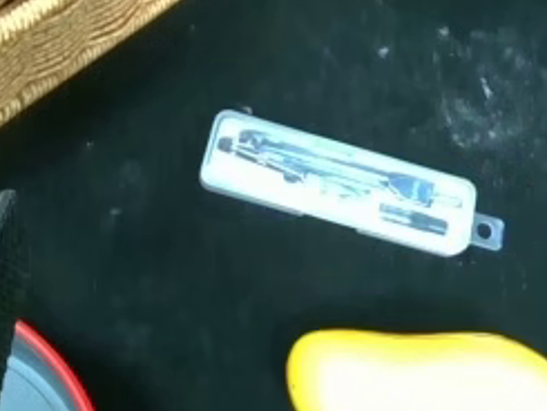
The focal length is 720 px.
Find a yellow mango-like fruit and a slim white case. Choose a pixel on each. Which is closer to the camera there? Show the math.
Yellow mango-like fruit: at (443, 407), depth ≈ 27.2 cm
Slim white case: at (275, 166), depth ≈ 32.4 cm
Depths: 27.2 < 32.4
Closer to the camera: yellow mango-like fruit
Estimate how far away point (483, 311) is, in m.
0.331
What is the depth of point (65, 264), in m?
0.307
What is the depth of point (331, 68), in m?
0.352
